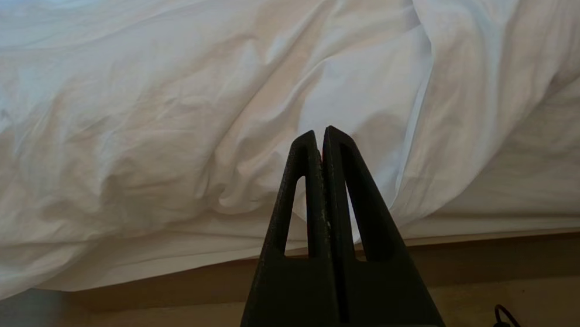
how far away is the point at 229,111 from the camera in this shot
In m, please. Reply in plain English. Looking through the camera, the point at 229,111 is about 0.359 m away.
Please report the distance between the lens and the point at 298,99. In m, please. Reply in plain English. The z-distance from the camera to the point at 298,99 is 0.367 m.
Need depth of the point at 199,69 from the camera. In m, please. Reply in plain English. The point at 199,69 lies at roughly 0.360 m from the camera.
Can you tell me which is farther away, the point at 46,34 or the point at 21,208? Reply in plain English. Of the point at 46,34 and the point at 21,208, the camera is farther from the point at 46,34.
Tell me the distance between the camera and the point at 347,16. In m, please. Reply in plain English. The point at 347,16 is at a depth of 0.380 m.
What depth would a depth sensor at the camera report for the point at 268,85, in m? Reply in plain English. The range from the camera to the point at 268,85 is 0.369 m.
